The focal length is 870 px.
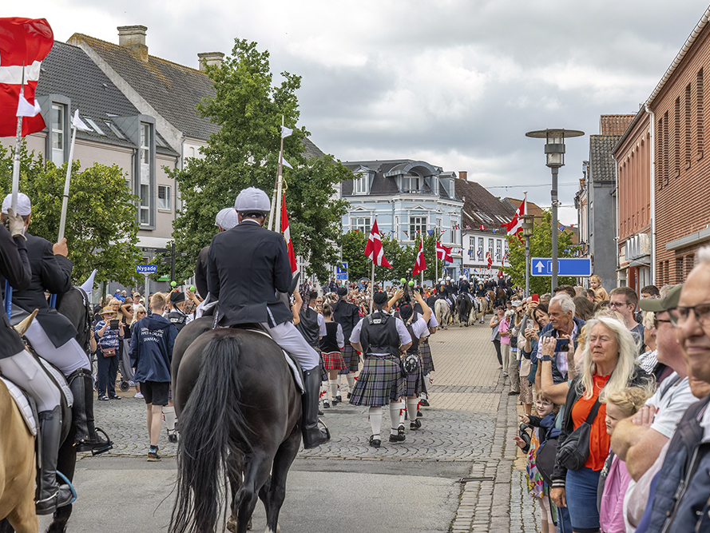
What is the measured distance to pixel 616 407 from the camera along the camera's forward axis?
400cm

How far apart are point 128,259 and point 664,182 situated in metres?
17.3

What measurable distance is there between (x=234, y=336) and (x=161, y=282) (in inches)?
1522

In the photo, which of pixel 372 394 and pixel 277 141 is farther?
pixel 277 141

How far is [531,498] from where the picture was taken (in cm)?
816

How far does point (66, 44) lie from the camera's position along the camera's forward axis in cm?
4774

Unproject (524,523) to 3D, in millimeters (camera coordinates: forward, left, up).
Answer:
(7270, -1412, -2138)

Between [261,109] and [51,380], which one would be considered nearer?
[51,380]

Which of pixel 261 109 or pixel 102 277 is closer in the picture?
pixel 102 277

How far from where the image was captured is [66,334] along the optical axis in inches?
227

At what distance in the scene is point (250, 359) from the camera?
5947mm

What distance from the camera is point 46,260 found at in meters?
5.53

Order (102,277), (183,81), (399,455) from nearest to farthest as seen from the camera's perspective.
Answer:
(399,455) → (102,277) → (183,81)

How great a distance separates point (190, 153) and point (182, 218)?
13.5 m

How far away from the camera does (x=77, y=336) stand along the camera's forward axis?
6.34m

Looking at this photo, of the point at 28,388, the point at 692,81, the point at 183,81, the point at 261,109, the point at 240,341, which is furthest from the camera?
the point at 183,81

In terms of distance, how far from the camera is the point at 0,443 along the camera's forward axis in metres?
4.15

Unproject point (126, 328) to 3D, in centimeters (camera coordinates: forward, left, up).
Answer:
(1797, 473, -127)

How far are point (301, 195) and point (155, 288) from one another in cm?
1188

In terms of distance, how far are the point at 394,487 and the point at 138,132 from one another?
38704 mm

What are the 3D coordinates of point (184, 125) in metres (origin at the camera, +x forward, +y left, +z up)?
(50.10, 9.81, 8.11)

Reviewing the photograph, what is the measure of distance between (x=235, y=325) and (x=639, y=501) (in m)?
3.98

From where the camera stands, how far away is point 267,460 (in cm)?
593
